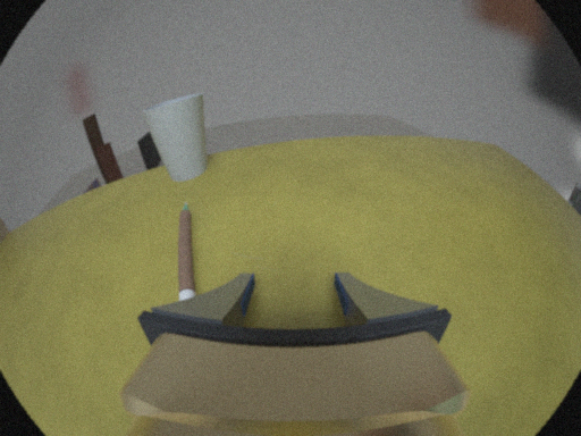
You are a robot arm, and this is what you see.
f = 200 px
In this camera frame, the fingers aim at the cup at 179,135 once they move up.
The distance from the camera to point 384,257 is 13.3cm.
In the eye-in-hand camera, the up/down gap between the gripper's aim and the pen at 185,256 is 0.6cm up.
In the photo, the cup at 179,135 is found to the left of the gripper.
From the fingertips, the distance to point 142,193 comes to 22.0cm.
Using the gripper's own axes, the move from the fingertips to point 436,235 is 12.4cm right, 1.1cm up and 4.0cm forward.
